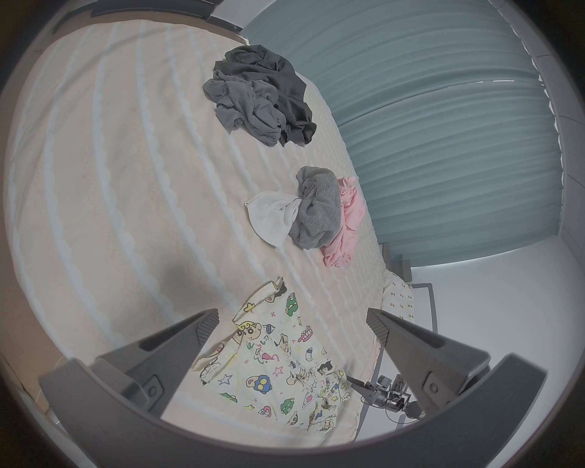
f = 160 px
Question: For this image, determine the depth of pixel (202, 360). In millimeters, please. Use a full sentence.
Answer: Pixel (202, 360) sits 164 millimeters from the camera.

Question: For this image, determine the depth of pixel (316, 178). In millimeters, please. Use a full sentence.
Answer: Pixel (316, 178) sits 367 millimeters from the camera.

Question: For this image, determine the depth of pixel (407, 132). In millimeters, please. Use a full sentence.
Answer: Pixel (407, 132) sits 968 millimeters from the camera.

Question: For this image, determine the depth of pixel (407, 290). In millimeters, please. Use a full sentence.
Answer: Pixel (407, 290) sits 1176 millimeters from the camera.

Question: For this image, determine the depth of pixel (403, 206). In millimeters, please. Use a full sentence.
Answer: Pixel (403, 206) sits 1306 millimeters from the camera.

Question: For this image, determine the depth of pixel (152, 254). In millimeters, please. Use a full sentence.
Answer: Pixel (152, 254) sits 155 millimeters from the camera.

